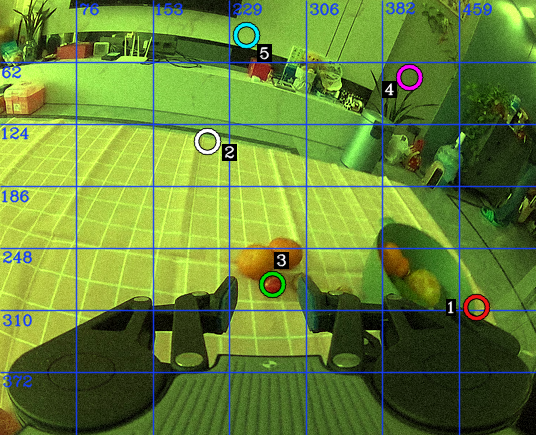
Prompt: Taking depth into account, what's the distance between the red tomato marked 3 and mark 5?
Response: roughly 6 ft

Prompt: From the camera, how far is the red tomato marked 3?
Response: roughly 1 ft

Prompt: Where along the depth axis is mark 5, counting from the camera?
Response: roughly 5 ft

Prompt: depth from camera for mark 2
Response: roughly 2 ft

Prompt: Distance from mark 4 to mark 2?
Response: roughly 7 ft

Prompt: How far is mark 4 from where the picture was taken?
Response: roughly 6 ft

